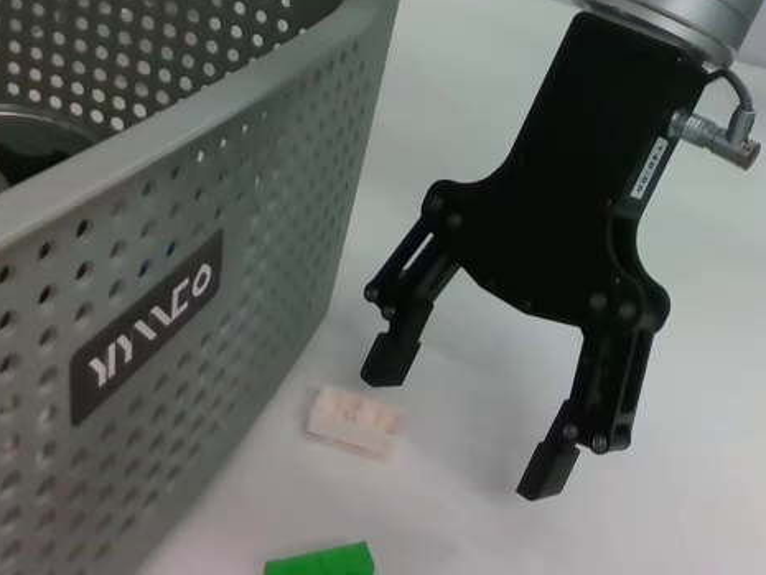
- the cream block actual length: 3 centimetres
- the cream block width estimate: 2 centimetres
- camera-to-cream block distance: 35 centimetres
